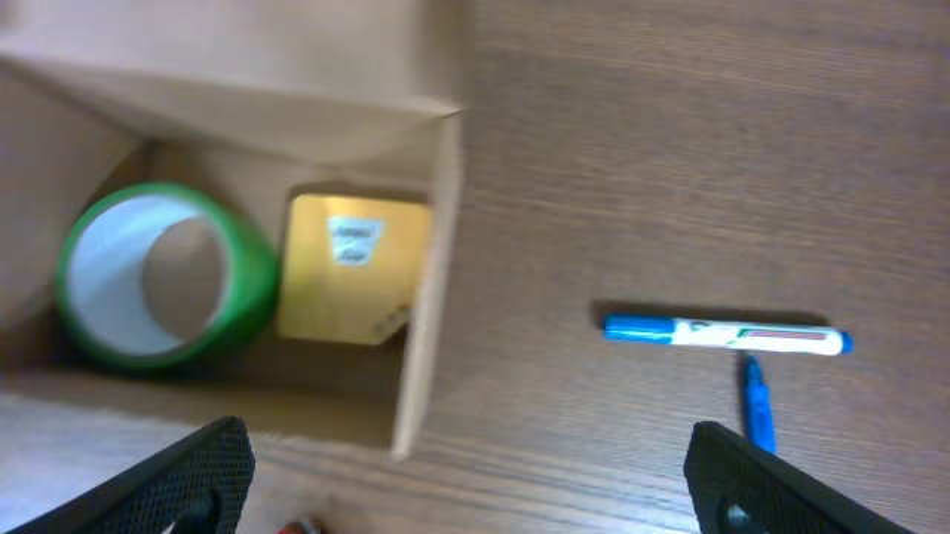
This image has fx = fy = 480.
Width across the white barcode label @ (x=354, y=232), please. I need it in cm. 2.6 cm.
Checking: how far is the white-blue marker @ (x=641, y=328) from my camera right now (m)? 0.268 m.
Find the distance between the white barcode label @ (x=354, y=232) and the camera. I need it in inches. 10.5 in.
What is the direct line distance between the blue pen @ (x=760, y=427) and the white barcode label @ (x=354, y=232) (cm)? 25.4 cm.
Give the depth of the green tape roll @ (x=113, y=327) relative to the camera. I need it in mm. 243 mm.
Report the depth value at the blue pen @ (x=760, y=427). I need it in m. 0.270 m.
